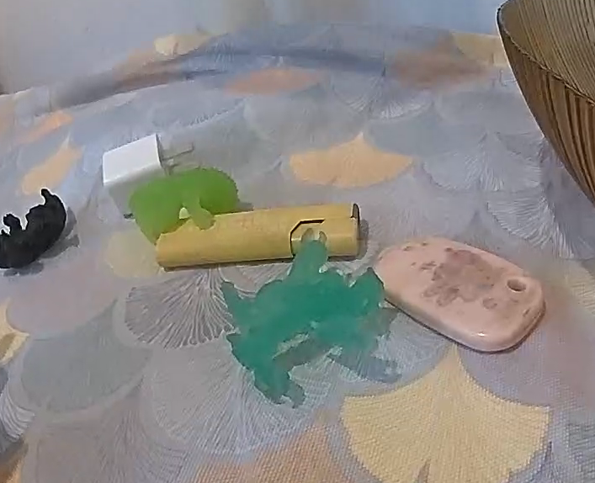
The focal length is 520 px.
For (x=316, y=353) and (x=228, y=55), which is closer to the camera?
(x=316, y=353)

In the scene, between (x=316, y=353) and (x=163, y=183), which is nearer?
(x=316, y=353)

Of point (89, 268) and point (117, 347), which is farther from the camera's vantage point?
point (89, 268)

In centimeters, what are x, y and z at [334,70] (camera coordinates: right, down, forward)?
(2.1, -10.3, 29.7)

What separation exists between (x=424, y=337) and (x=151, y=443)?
89 mm

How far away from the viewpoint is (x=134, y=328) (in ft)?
0.598

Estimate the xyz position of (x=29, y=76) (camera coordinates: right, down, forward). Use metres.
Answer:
(-0.288, -0.199, 0.502)

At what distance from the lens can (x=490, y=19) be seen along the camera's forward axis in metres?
0.340

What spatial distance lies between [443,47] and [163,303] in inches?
8.80

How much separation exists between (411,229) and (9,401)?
16.6 centimetres

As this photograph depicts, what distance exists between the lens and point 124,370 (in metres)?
0.167

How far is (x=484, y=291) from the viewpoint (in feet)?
0.498

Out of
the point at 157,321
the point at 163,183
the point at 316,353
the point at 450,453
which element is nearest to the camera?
the point at 450,453

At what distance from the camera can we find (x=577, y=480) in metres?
0.108

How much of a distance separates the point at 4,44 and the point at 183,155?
1.288ft

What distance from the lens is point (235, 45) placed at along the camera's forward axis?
1.033ft

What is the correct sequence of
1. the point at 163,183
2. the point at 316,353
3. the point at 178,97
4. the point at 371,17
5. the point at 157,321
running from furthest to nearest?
the point at 371,17 > the point at 178,97 > the point at 163,183 > the point at 157,321 > the point at 316,353

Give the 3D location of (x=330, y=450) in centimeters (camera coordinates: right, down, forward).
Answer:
(0.9, 5.5, 12.9)

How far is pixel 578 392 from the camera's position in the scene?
128 millimetres

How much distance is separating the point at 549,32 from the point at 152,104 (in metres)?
0.225

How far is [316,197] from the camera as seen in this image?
8.89 inches

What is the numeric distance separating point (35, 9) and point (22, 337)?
409 millimetres

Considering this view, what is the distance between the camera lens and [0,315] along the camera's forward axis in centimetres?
20.8
